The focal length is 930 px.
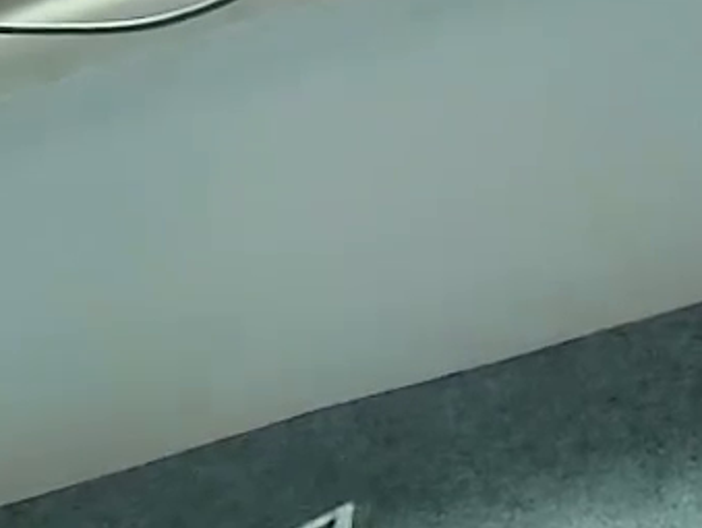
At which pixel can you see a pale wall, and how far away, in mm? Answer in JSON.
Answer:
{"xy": [411, 224], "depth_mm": 434}

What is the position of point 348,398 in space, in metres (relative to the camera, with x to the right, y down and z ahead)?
(-0.001, 0.073, 0.507)

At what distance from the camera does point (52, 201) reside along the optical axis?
1.325ft

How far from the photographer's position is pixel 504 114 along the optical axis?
0.399 metres

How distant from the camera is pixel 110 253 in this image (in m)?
0.426

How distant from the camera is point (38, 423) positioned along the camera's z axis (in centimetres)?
49.2

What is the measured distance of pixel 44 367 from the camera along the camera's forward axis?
0.468 meters

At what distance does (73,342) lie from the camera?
0.458 m

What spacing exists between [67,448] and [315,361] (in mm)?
142

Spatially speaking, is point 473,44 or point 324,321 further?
point 324,321

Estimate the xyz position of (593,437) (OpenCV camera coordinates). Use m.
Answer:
(0.120, 0.086, 0.450)

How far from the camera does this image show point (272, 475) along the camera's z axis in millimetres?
490

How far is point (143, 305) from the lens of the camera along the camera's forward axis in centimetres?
44.8

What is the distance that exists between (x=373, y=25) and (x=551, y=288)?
0.175 meters

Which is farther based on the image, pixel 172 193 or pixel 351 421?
pixel 351 421

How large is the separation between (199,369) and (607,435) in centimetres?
20.8

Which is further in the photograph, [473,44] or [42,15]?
[473,44]

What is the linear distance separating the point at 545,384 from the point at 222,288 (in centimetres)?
17.3
